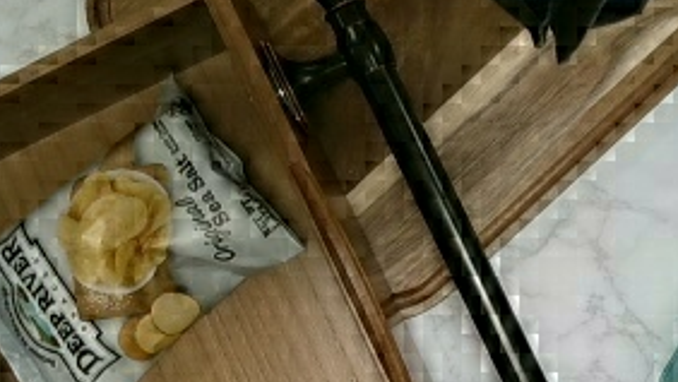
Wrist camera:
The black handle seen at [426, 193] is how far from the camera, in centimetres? 39.1 cm.
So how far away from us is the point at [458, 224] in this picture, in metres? The point at [458, 224] sits about 0.388 m away.
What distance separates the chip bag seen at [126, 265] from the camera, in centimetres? 42.1 cm or so.
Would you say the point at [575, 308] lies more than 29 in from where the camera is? no
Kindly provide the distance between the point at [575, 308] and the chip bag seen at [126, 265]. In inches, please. Looks like 10.6 in.
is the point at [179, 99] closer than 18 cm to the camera no
